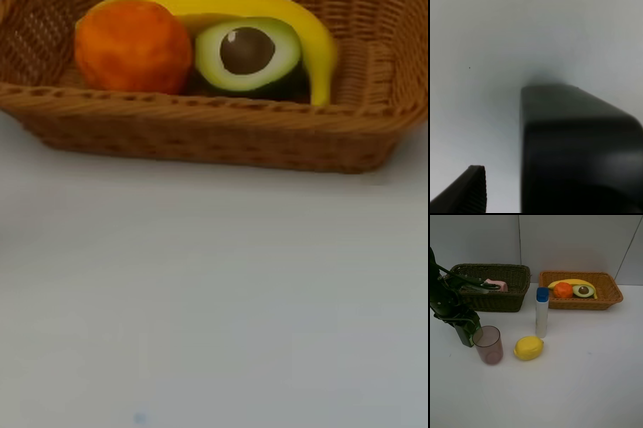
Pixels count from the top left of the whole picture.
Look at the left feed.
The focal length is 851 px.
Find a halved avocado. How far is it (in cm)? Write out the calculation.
Location: (248, 53)
Opposite edges: (194, 57), (300, 57)
Size in the image = 300 - 194 = 106 px
Real size ≈ 7.3 cm
Distance = focal length * real size / size in the image = 851 * 7.3 / 106 = 58.6 cm
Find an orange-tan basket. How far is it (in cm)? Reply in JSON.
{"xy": [203, 143], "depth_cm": 53.8}
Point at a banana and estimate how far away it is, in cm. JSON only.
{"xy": [254, 3], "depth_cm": 60.4}
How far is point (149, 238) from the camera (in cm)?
52.3
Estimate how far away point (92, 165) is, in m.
0.569
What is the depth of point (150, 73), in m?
0.549
